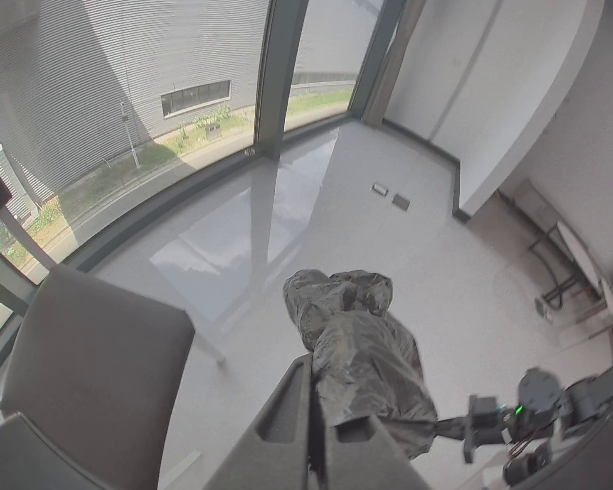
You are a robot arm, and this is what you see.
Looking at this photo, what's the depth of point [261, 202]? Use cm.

Close to 110.9 centimetres.

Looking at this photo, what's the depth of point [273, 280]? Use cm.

Close to 86.6 centimetres.

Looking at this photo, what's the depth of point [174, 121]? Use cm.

Close to 78.0 centimetres.

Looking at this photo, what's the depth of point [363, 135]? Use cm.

Close to 195.7 centimetres.

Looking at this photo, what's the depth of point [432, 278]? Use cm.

Close to 104.4 centimetres.

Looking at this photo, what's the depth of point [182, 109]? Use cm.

Close to 77.8 centimetres.

